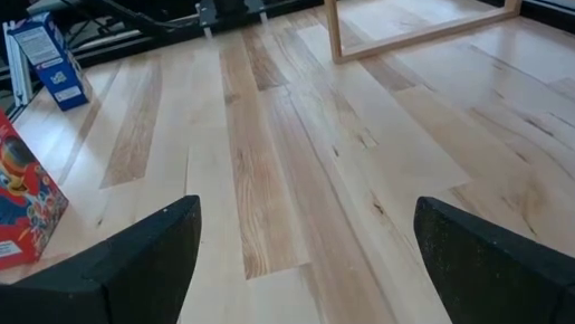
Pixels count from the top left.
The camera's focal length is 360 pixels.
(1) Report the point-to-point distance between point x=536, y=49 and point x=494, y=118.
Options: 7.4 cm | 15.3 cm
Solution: 15.3 cm
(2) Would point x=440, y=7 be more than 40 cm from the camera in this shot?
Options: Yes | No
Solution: Yes
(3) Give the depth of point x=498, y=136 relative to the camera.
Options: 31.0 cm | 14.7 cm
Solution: 31.0 cm
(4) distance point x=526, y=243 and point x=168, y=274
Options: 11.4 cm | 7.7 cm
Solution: 7.7 cm
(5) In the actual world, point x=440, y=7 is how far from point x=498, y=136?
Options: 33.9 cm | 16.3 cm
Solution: 33.9 cm
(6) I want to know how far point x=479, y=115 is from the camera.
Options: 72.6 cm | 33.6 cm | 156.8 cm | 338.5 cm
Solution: 33.6 cm
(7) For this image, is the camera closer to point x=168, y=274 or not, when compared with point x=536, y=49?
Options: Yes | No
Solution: Yes
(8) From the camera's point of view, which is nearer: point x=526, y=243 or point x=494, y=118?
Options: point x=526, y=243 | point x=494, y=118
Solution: point x=526, y=243
